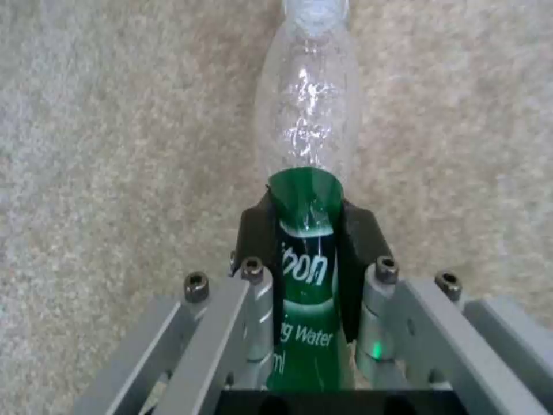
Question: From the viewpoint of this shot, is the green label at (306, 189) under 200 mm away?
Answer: Yes

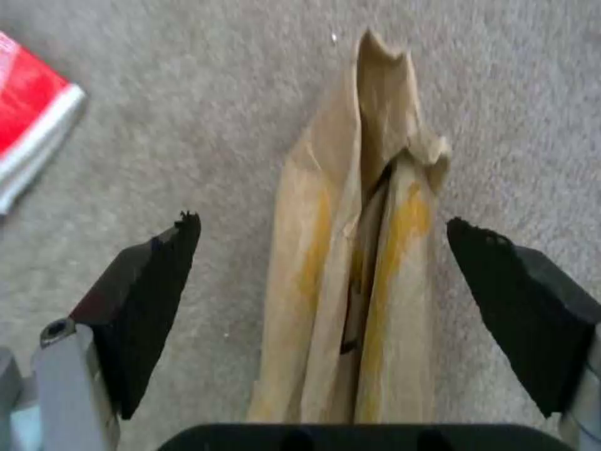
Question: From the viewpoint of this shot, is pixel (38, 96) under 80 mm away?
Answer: No

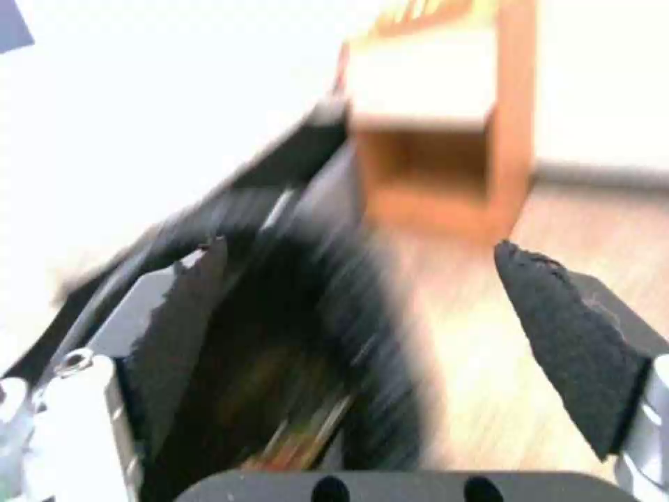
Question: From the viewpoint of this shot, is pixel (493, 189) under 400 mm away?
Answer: No

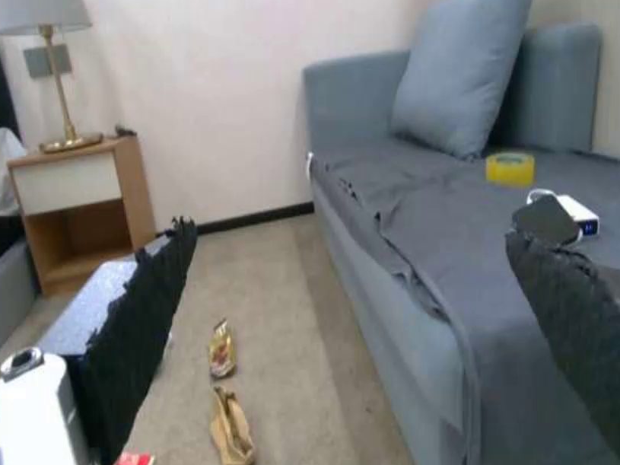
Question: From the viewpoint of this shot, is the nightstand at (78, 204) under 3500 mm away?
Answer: Yes

